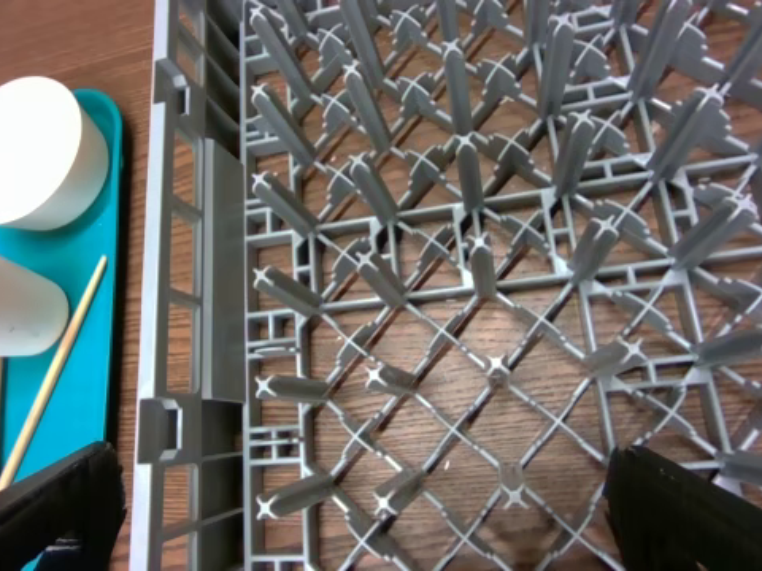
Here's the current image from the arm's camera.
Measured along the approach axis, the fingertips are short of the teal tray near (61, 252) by 11.8 inches.
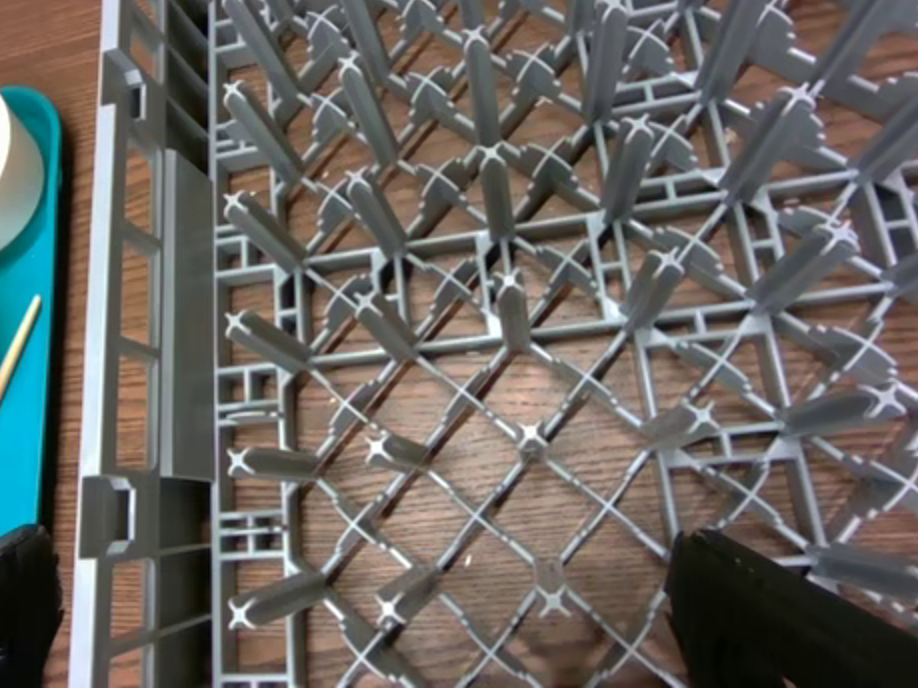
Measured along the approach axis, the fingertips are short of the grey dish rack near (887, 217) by 8.0 inches.
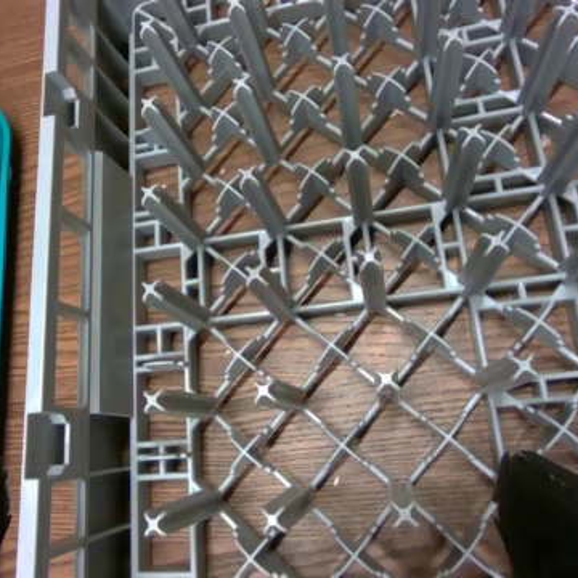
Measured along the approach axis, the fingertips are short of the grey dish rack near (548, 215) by 8.4 inches.
